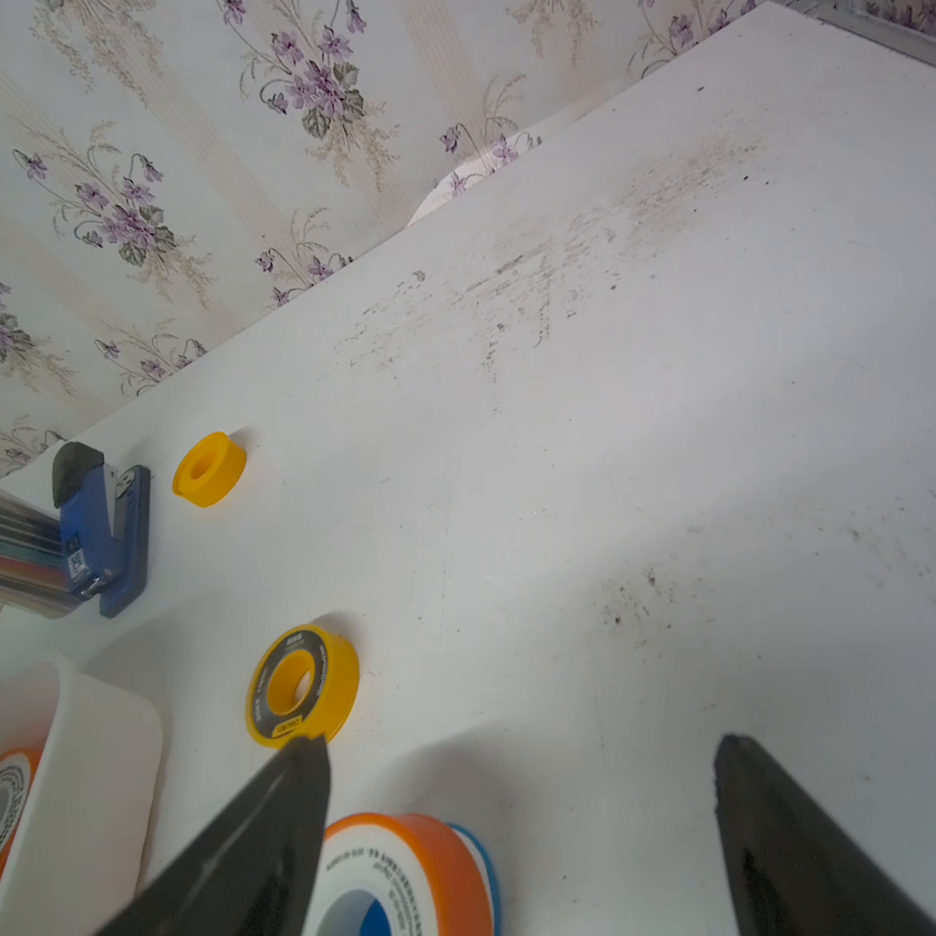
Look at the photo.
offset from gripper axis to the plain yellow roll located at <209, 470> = left by 23 centimeters and down by 10 centimeters
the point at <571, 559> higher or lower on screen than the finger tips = higher
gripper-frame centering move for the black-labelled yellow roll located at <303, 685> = left by 11 centimeters and down by 12 centimeters
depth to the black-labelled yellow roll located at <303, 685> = 27 centimeters
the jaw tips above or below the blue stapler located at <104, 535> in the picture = below
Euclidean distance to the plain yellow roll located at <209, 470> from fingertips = 39 centimeters
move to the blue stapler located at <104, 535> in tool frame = left by 31 centimeters, down by 13 centimeters and forward by 27 centimeters
